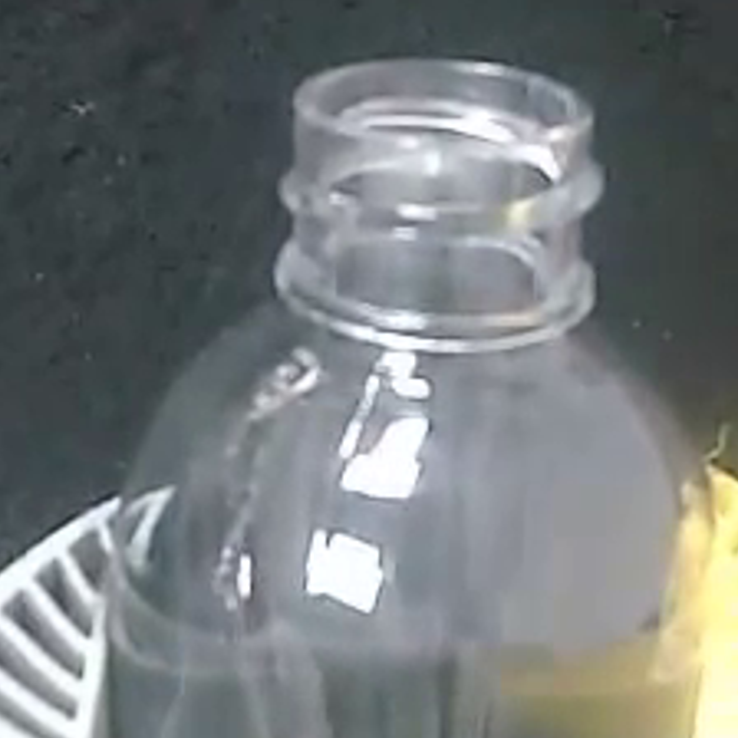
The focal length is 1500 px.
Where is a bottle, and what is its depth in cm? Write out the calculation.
Location: (416, 525)
Edges: (110, 589), (690, 589)
Size in the image = 690 - 110 = 580 px
Actual size ≈ 4.0 cm
Depth = focal length · actual size / size in the image = 1500 · 4.0 / 580 = 10.3 cm
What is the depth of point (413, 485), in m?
0.098
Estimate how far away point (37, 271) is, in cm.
21.2
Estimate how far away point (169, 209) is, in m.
0.218
